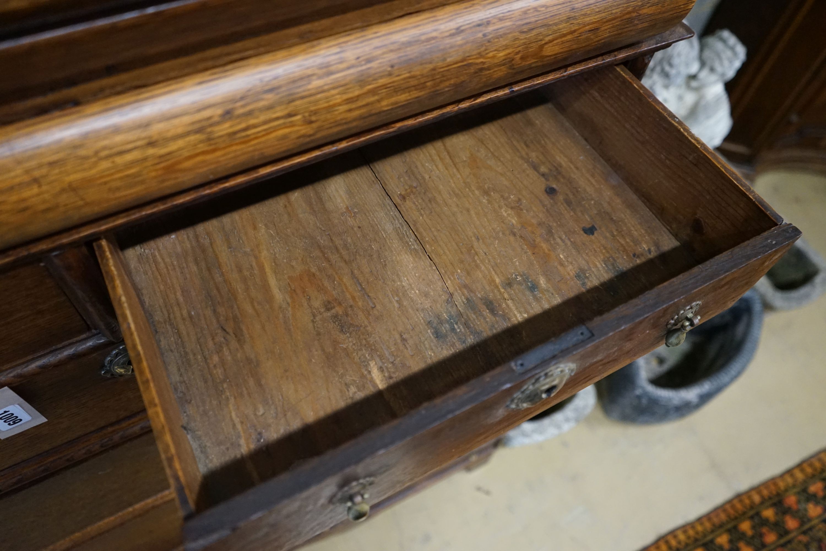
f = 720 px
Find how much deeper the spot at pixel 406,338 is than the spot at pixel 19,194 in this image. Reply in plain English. By about 17.9 cm.
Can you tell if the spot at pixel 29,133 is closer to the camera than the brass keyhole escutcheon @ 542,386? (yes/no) Yes.
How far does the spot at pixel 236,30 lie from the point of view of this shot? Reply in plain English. The spot at pixel 236,30 sits about 59.7 cm away.
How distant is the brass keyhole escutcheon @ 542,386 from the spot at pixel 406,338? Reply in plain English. About 15.3 cm.
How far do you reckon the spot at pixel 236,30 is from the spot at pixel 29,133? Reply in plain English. I get 18.2 cm.
